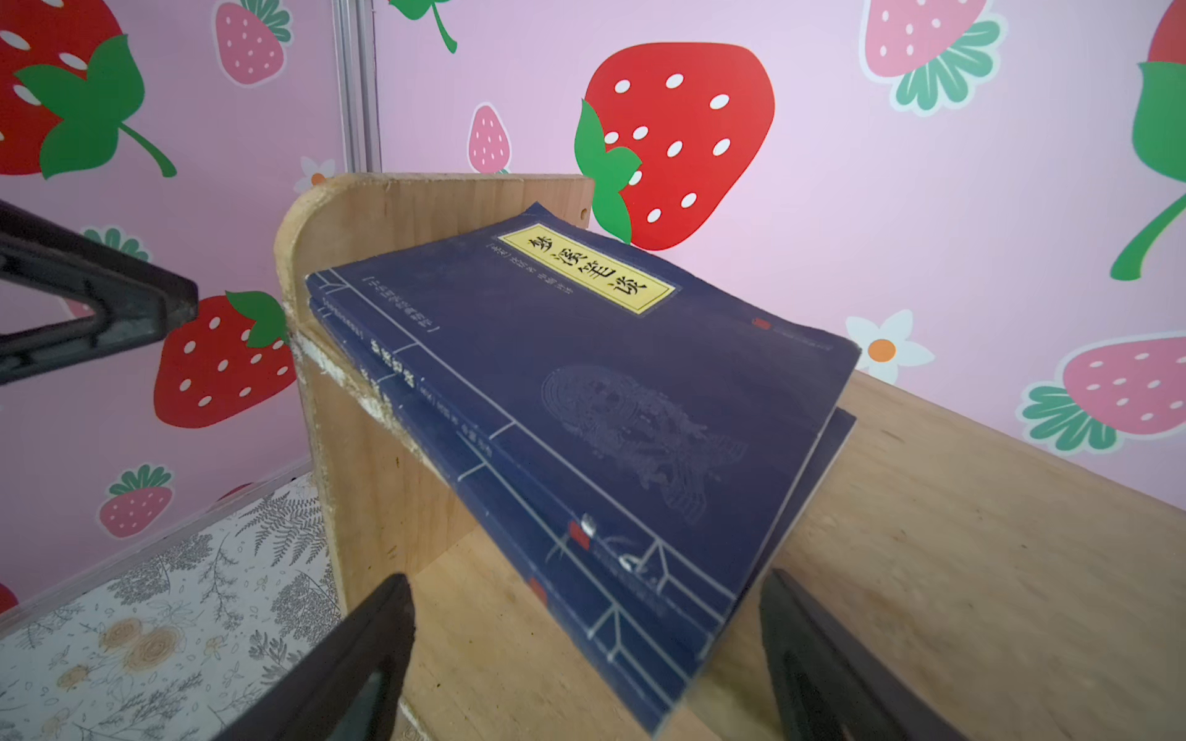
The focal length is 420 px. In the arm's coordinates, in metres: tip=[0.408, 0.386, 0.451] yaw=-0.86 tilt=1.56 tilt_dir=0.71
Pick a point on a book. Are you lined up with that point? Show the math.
Book: at (644, 662)
Going straight down, the gripper lands at: (582, 599)
Offset right in the picture ~ 0.012 m
Offset up in the picture ~ -0.014 m
Picture right, in the arm's axes = (cos(yaw), sin(yaw)) = (cos(-0.86), sin(-0.86)) = (0.652, -0.758)
Picture up, in the arm's axes = (-sin(yaw), cos(yaw)) = (0.758, 0.652)
Move = offset right * picture right + offset up * picture up = 0.012 * (0.652, -0.758) + (-0.014) * (0.758, 0.652) = (-0.003, -0.018) m
New position = tip + move = (0.408, 0.386) + (-0.003, -0.018) = (0.405, 0.368) m
Length of the move = sqrt((-0.003)**2 + (-0.018)**2) = 0.018 m
Lined up (within 0.02 m)? 0.018 < 0.02, so yes
